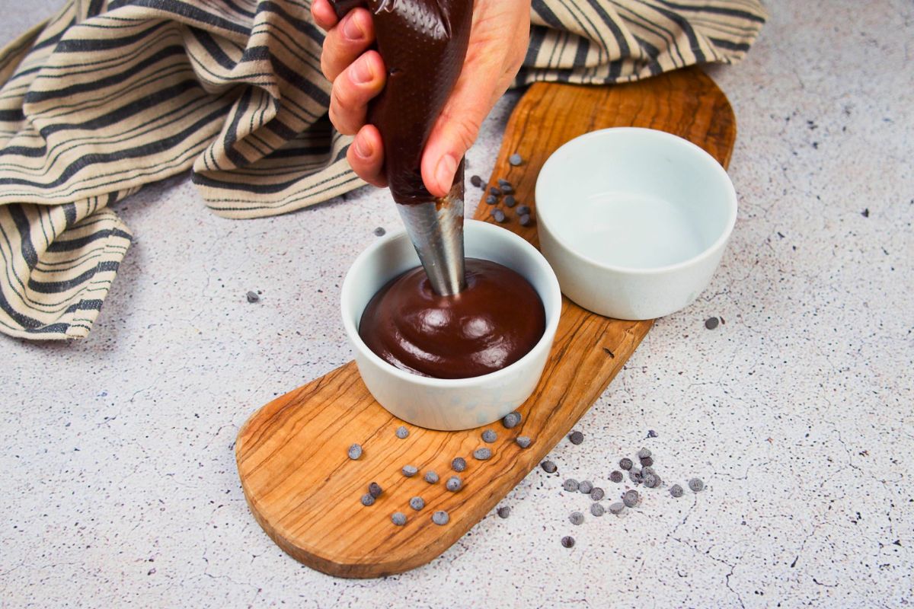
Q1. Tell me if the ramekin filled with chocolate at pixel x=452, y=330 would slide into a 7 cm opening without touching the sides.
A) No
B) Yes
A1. A

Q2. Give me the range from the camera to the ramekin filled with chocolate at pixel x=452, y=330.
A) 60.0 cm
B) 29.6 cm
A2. A

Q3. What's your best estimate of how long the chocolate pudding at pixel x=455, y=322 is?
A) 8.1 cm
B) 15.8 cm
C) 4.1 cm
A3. A

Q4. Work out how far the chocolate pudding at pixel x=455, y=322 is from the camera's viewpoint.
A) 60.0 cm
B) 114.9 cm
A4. A

